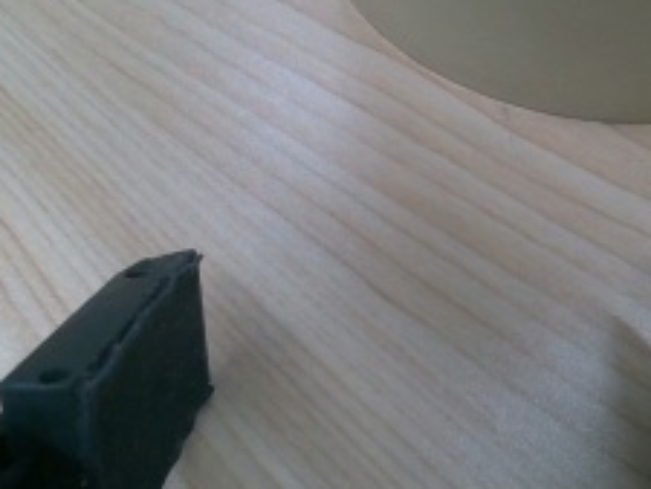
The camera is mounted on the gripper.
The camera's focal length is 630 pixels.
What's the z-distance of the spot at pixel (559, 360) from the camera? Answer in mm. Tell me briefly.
About 101 mm.

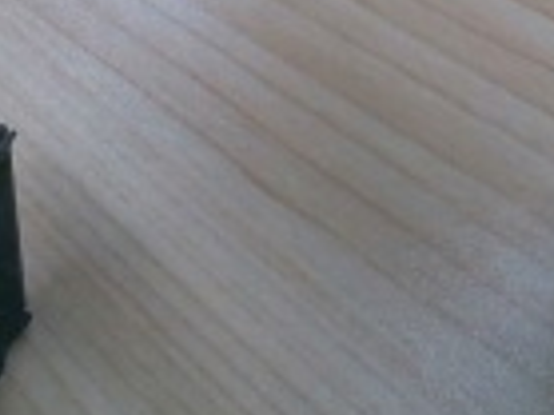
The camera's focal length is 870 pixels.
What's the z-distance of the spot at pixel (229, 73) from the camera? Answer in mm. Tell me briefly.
About 117 mm.

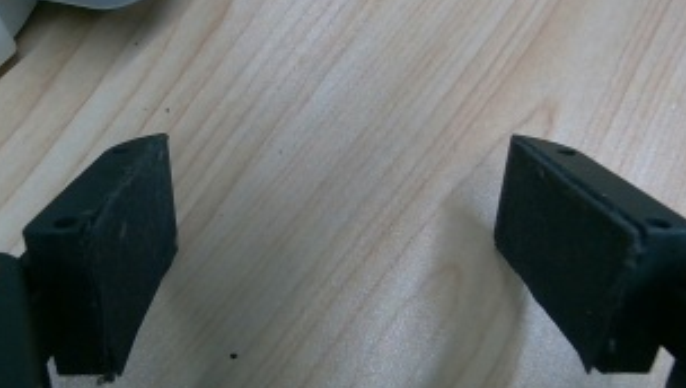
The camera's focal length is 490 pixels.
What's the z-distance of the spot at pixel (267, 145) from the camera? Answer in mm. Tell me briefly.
About 112 mm.

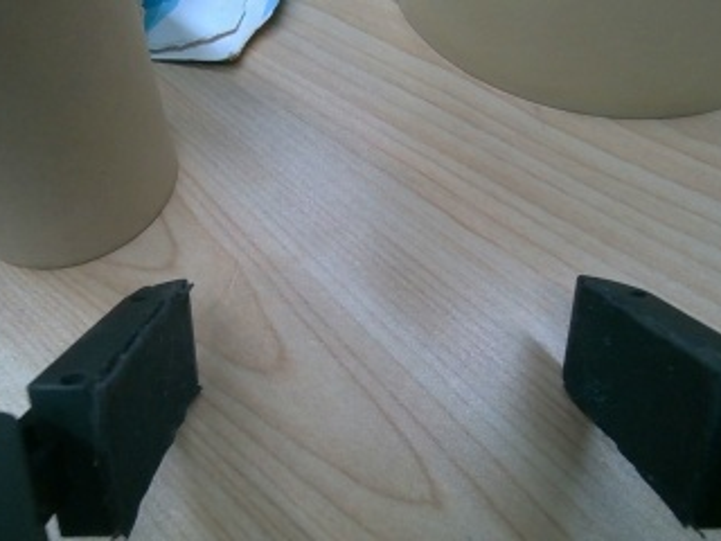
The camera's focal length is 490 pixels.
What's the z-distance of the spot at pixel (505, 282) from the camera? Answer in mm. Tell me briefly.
About 115 mm.

